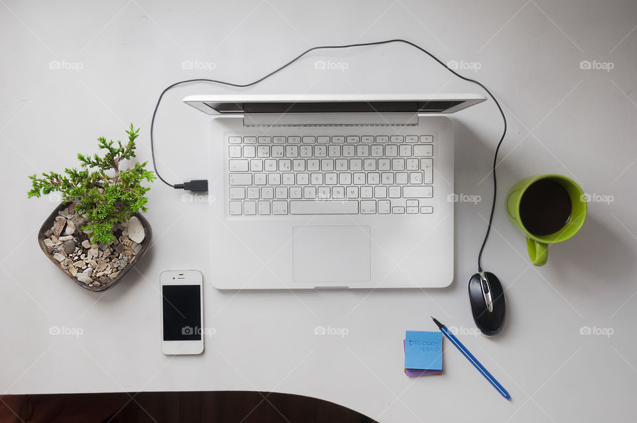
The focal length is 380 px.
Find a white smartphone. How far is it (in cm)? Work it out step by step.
Position in the image: (182, 312)
Opposite edges: (181, 270), (182, 353)
Span in the image = √((182 - 181)² + (353 - 270)²) = 83 px
Real span ≈ 11.5 cm
Depth = focal length · real span / span in the image = 380 · 11.5 / 83 = 52.7 cm
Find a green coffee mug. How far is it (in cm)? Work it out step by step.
Position in the image: (545, 212)
Opposite edges: (533, 263), (555, 174)
Span in the image = √((555 - 533)² + (263 - 174)²) = 92 px
Real span ≈ 11.8 cm
Depth = focal length · real span / span in the image = 380 · 11.8 / 92 = 48.7 cm
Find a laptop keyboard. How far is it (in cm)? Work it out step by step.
Position in the image: (330, 174)
Opposite edges: (228, 176), (431, 172)
Span in the image = √((431 - 228)² + (176 - 172)²) = 203 px
Real span ≈ 27.4 cm
Depth = focal length · real span / span in the image = 380 · 27.4 / 203 = 51.3 cm
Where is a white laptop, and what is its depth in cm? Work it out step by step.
Position in the image: (332, 190)
Opposite edges: (210, 192), (452, 187)
Span in the image = √((452 - 210)² + (192 - 187)²) = 242 px
Real span ≈ 32.6 cm
Depth = focal length · real span / span in the image = 380 · 32.6 / 242 = 51.2 cm
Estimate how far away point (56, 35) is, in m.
0.53
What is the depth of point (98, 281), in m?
0.50
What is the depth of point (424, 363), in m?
0.52
